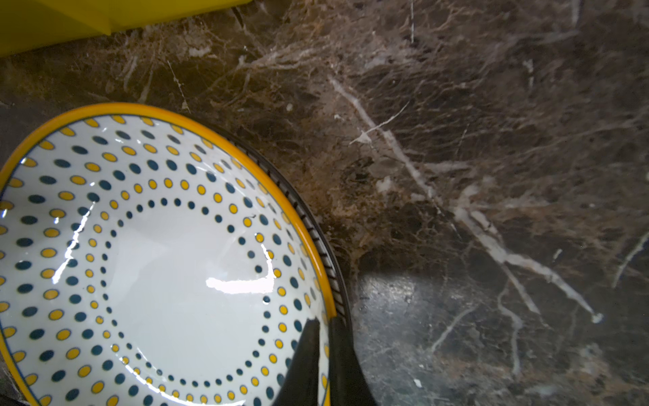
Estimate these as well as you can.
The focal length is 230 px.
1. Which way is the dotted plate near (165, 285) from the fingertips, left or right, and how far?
10 centimeters left to line up with the dotted plate near (165, 285).
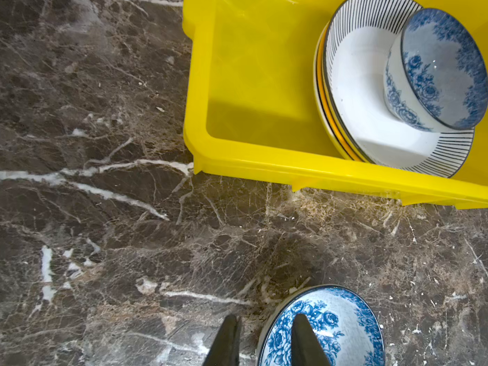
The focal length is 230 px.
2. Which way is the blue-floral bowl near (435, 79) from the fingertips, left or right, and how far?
20 centimeters right to line up with the blue-floral bowl near (435, 79).
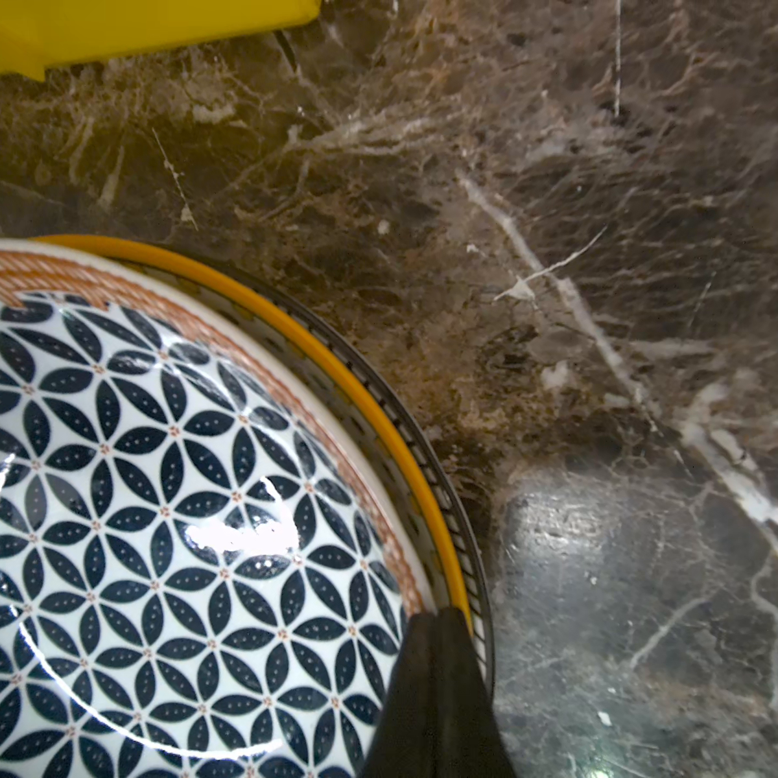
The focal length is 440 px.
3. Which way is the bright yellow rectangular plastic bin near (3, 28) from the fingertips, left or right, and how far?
12 centimeters left to line up with the bright yellow rectangular plastic bin near (3, 28).
